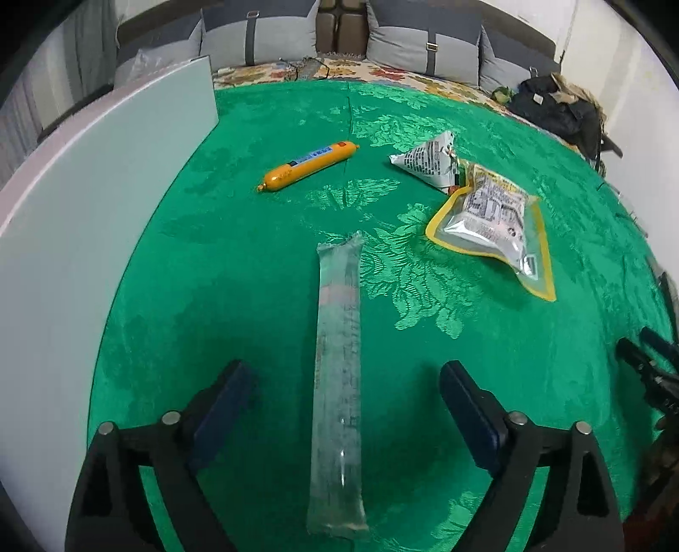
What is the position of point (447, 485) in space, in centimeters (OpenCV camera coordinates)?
(5.0, 9.3, 9.3)

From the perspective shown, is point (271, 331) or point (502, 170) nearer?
point (271, 331)

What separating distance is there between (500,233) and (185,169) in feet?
0.91

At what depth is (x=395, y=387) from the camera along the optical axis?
11.9 cm

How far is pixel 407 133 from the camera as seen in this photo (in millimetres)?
262

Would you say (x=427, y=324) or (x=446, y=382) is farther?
(x=427, y=324)

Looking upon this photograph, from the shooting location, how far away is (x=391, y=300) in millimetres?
144

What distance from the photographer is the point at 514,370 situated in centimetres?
12.5

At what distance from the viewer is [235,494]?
86 mm

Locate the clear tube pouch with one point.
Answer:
(338, 382)

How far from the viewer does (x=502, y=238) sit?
0.15 metres

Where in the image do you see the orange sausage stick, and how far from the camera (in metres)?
(309,166), 0.188 metres

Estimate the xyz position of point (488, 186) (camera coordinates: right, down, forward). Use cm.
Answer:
(11.4, -8.2, 17.0)

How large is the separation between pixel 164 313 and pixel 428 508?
0.577 ft

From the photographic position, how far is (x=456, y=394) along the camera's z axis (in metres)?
0.09

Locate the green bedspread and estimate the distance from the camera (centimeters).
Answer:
[255, 263], 15.0 centimeters

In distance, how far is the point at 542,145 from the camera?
0.35 meters

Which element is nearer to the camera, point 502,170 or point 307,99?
point 502,170

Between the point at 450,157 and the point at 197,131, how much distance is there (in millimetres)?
258

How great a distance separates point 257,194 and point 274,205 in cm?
2.0
